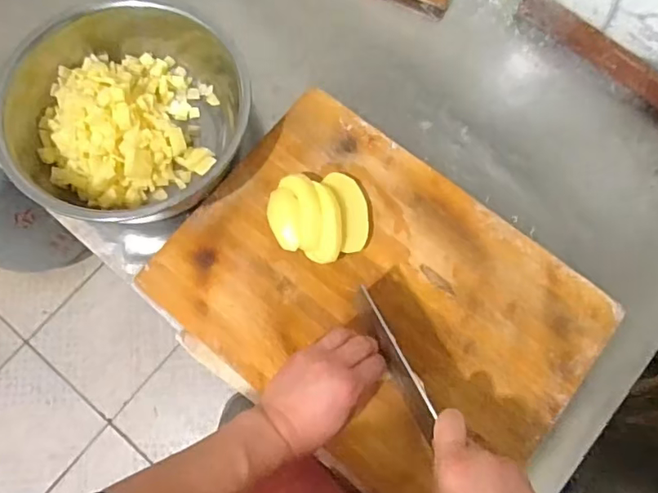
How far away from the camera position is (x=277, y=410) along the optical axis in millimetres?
462

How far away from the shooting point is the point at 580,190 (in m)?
0.622

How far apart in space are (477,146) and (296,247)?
0.252m

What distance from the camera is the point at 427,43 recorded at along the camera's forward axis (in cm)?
66.2

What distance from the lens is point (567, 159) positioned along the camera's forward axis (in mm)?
626

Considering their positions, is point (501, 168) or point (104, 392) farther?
point (104, 392)

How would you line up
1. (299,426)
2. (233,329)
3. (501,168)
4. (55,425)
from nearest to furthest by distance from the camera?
(299,426)
(233,329)
(501,168)
(55,425)

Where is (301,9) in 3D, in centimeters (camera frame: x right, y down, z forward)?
(-3.6, -30.8, 69.3)

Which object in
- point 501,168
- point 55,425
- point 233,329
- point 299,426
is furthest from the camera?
point 55,425

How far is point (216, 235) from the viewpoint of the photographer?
1.940ft

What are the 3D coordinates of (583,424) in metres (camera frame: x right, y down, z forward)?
(0.271, 0.189, 0.569)

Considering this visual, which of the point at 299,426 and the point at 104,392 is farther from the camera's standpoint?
the point at 104,392

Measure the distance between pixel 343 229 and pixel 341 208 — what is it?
2.3 centimetres

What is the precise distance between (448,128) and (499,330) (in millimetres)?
247

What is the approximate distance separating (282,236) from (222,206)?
0.264 ft

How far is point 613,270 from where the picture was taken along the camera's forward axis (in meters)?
0.610

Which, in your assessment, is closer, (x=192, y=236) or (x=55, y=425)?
(x=192, y=236)

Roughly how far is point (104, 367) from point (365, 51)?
1.069m

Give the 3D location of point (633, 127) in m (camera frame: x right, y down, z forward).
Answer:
(0.363, -0.141, 0.634)

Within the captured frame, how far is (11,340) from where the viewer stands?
1.361m

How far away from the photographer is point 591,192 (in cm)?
62.1

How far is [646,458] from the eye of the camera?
658mm
